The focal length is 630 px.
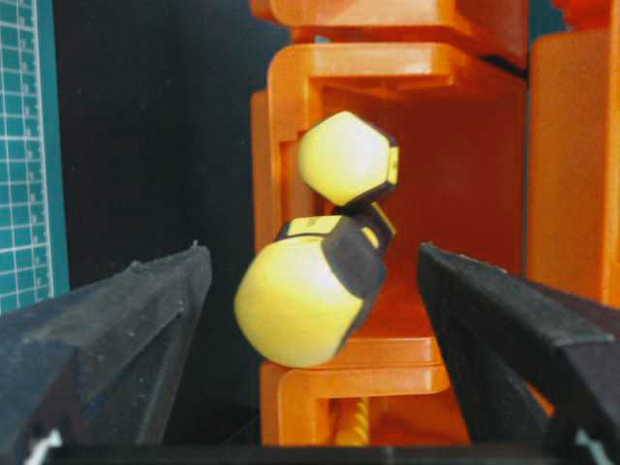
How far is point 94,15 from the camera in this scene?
12.05 inches

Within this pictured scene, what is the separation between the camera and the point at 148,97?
34.6cm

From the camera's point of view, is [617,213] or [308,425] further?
[308,425]

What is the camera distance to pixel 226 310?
0.428m

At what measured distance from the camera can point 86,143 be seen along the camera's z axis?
1.012ft

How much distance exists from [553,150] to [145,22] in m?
0.238

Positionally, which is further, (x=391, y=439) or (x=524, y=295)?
(x=391, y=439)

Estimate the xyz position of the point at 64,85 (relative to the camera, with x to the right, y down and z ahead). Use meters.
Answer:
(-0.113, -0.073, 0.293)

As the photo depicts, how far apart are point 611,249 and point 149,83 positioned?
261 mm

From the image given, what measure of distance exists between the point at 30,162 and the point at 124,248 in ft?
0.244

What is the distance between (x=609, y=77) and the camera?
165mm

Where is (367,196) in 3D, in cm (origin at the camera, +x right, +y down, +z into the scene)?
(1.7, -1.3, 17.3)

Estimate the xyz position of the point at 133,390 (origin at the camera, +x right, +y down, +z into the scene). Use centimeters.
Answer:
(-3.3, 2.9, 12.1)

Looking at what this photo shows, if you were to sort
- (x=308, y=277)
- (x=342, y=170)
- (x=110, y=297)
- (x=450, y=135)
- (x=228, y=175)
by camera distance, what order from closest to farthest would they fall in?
(x=110, y=297)
(x=308, y=277)
(x=342, y=170)
(x=450, y=135)
(x=228, y=175)

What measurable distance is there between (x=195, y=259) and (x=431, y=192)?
0.724 ft

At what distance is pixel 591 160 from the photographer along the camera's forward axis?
0.575 ft

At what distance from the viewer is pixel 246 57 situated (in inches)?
16.68

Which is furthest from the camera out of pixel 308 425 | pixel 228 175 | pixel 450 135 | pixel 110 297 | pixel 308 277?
pixel 228 175

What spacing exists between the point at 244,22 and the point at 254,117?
8.84 inches

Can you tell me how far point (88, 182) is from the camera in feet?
1.023

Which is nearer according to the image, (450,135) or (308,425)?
(308,425)

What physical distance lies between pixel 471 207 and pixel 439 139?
4.0 cm

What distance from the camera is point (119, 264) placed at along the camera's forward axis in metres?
0.336
